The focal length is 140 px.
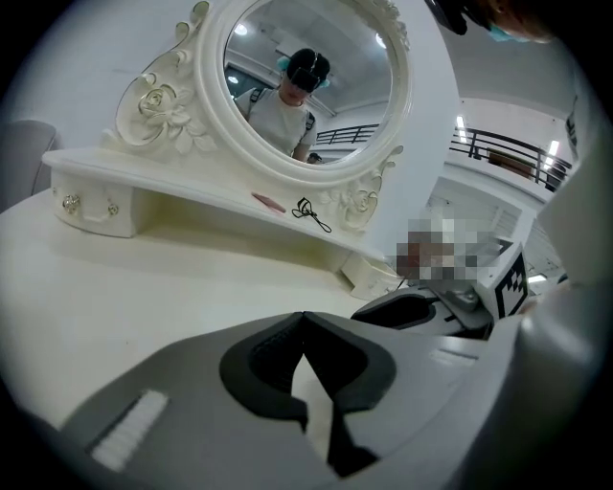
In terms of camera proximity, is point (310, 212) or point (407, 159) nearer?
point (310, 212)

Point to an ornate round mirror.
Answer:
(307,77)

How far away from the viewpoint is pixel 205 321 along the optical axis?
0.113 m

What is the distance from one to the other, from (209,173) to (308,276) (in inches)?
10.58

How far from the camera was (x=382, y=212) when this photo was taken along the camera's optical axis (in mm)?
515

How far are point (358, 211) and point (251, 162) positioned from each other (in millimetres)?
307

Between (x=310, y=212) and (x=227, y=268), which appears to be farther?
(x=310, y=212)

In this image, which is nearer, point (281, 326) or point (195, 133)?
point (281, 326)

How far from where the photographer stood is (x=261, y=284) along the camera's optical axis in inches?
7.82

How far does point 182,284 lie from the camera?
0.130 metres

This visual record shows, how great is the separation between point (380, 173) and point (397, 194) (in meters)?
0.200

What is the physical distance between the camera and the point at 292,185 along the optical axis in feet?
0.955

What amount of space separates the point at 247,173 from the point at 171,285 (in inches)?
8.66

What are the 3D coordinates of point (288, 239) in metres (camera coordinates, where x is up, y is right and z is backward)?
(0.009, -0.037, -0.335)

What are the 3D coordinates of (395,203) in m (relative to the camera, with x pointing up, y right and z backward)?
(0.165, 0.373, -0.529)

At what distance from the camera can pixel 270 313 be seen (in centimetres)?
16.3

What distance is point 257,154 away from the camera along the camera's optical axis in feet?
0.747

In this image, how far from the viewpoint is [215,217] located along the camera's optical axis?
0.245m
